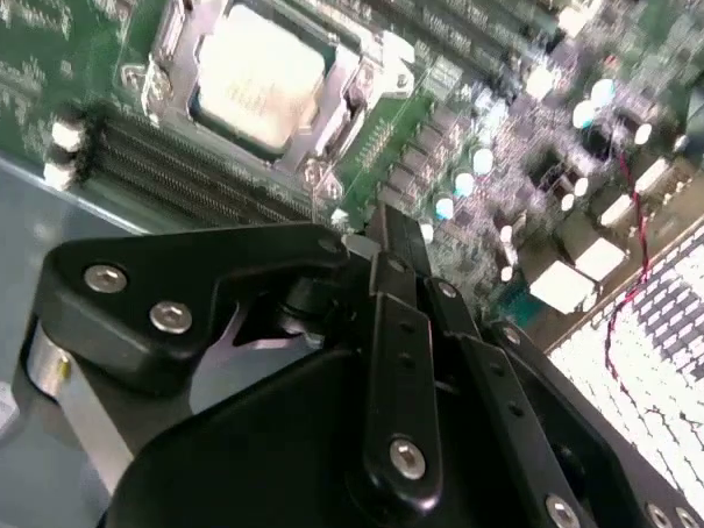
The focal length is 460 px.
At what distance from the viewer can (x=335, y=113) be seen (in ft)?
0.614

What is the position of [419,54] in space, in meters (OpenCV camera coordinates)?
(0.026, -0.081, 0.176)

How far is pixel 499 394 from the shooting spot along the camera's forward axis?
0.087 m

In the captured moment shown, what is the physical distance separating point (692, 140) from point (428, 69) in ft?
0.357

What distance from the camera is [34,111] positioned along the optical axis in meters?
0.202

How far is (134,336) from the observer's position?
68 millimetres

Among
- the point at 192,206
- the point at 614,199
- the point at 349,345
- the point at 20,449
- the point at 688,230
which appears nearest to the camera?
the point at 349,345

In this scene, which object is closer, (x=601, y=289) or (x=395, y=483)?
(x=395, y=483)

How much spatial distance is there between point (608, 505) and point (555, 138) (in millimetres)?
149

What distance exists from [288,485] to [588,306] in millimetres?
176

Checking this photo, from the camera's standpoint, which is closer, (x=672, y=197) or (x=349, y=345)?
(x=349, y=345)

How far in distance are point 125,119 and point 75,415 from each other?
160 millimetres

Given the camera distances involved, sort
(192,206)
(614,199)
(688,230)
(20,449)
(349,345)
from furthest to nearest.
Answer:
1. (192,206)
2. (614,199)
3. (688,230)
4. (20,449)
5. (349,345)

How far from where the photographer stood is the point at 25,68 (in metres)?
0.192

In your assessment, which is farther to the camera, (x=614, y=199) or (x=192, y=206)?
(x=192, y=206)

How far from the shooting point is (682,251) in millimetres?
173

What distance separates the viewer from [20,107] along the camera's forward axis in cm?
20.2

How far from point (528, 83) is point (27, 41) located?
19.8 centimetres

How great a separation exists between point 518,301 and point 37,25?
0.797 ft

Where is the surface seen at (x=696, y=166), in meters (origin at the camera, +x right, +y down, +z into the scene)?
(0.136, -0.038, 0.178)

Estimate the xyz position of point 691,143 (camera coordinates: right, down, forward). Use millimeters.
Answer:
(135, -48, 179)

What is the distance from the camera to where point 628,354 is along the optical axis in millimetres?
210

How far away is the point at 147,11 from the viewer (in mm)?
176
